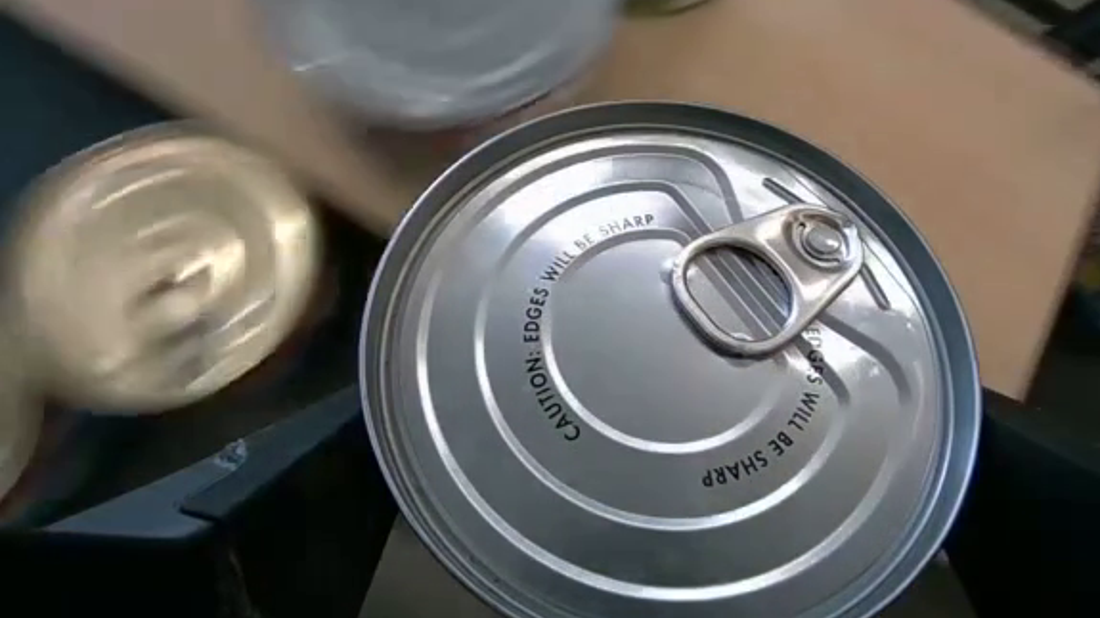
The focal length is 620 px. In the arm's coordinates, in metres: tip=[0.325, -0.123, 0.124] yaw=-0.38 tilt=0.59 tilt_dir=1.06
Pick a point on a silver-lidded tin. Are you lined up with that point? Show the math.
Silver-lidded tin: pixel (674, 414)
Spot straight below the gripper: (671, 399)
Offset right in the image: about -0.003 m
Offset up in the image: about -0.003 m
Image right, in the arm's axes = (cos(yaw), sin(yaw)) = (cos(-0.38), sin(-0.38)) = (0.929, -0.371)
Image up, in the arm's axes = (-sin(yaw), cos(yaw)) = (0.371, 0.929)
Move = offset right * image right + offset up * image up = -0.003 * (0.929, -0.371) + (-0.003) * (0.371, 0.929) = (-0.004, -0.002) m
Goal = tip + move = (0.325, -0.123) + (-0.004, -0.002) = (0.321, -0.125) m
Length of the move = sqrt((-0.004)^2 + (-0.002)^2) = 0.004 m
Lined up (within 0.02 m)? 0.004 < 0.02, so yes
